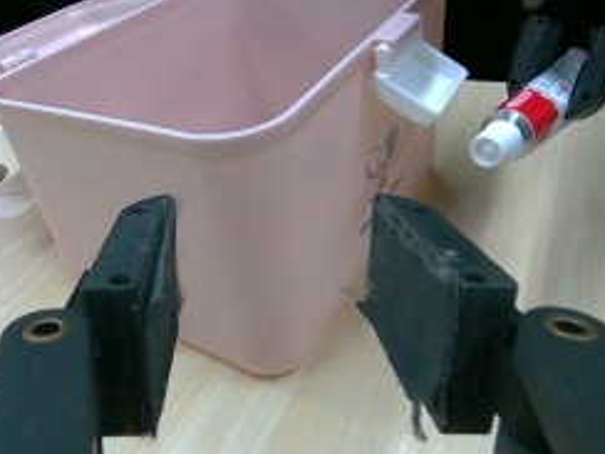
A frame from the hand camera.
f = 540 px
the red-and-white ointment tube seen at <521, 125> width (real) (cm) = 2.2
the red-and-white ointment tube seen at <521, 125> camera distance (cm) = 20.7
